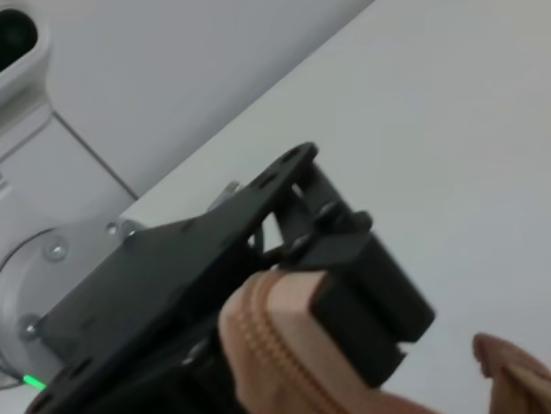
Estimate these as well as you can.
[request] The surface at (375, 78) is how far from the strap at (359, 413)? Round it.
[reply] approximately 58 cm
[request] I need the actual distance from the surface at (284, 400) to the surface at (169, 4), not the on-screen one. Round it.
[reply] approximately 63 cm
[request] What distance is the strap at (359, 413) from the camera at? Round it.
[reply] approximately 14 cm
